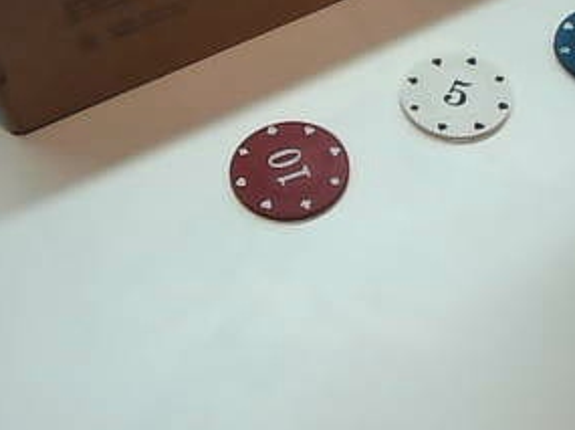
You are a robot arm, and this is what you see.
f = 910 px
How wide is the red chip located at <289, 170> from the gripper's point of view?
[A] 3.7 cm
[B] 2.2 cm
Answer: A
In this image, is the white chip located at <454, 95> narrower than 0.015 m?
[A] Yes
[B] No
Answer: B
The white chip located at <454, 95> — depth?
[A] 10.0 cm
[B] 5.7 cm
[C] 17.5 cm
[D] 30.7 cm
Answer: D
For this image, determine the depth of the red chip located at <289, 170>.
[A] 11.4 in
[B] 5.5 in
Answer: A
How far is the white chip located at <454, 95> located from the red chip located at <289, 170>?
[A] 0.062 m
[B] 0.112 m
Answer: A
